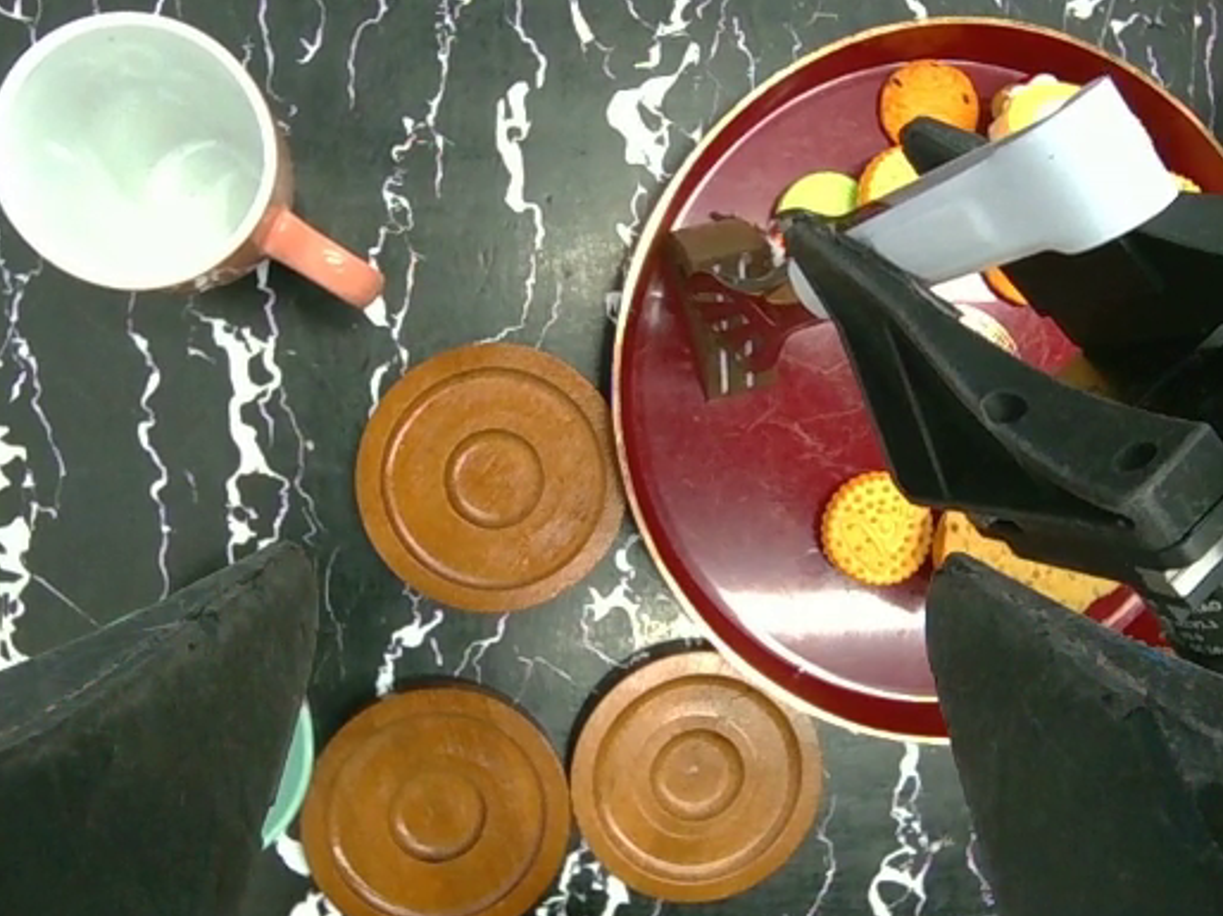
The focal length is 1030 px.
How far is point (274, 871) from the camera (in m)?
0.42
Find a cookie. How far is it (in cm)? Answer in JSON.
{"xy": [872, 522], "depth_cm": 43.4}
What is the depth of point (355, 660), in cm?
42.4
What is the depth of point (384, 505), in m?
0.41
